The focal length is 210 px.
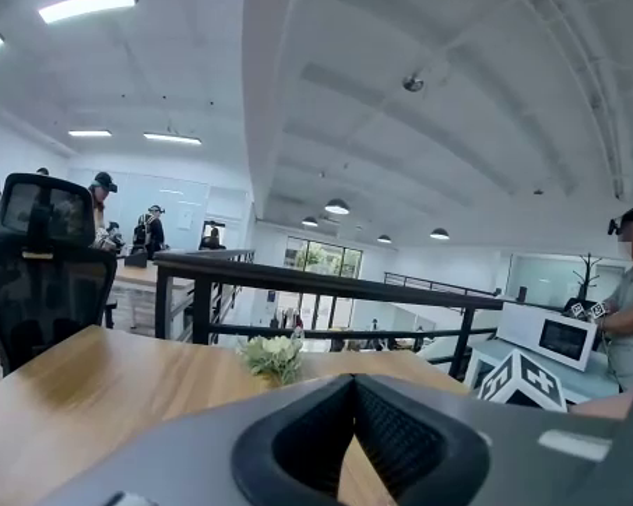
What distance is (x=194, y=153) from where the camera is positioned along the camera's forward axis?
460.3cm

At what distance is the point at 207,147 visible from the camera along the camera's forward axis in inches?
180.70

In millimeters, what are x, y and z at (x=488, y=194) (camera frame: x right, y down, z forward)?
(4523, -1715, 4474)

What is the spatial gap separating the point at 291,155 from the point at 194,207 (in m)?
2.516

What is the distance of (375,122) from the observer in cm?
343.4

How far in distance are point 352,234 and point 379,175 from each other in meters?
2.373

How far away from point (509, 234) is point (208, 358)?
6250 mm

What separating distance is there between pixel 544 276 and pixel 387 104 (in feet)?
18.394

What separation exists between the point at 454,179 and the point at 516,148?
1838mm

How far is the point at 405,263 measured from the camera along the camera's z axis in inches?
262.84

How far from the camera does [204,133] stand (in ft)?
14.407

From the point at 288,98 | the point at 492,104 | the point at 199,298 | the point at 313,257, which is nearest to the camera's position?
the point at 199,298

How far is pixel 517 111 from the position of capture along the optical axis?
1.850 meters

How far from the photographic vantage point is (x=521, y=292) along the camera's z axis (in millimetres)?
3442

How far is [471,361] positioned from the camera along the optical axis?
0.896 metres

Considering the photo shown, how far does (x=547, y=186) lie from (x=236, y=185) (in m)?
7.353

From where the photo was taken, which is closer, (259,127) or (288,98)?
(259,127)

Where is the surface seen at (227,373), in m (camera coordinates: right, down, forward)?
(-0.245, 0.307, 0.495)

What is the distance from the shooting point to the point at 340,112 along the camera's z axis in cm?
341.1

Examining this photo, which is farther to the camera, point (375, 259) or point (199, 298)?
point (375, 259)

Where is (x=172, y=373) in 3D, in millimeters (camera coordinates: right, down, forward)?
(-370, 284, 441)

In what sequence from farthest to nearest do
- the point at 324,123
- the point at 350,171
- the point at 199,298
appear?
the point at 350,171
the point at 324,123
the point at 199,298

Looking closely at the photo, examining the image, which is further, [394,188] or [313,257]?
[313,257]
